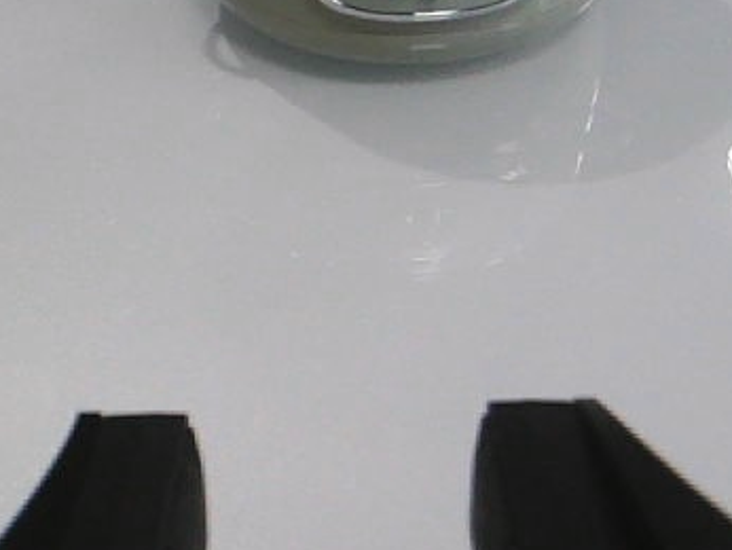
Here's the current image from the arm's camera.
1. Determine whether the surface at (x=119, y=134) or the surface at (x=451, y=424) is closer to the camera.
surface at (x=451, y=424)
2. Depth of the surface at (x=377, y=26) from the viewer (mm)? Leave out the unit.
511
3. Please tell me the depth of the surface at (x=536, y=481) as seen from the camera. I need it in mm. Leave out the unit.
101
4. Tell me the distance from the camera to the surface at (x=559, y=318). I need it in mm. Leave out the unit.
429
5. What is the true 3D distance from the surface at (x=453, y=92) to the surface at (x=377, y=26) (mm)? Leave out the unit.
61
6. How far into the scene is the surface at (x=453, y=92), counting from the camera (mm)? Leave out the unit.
548
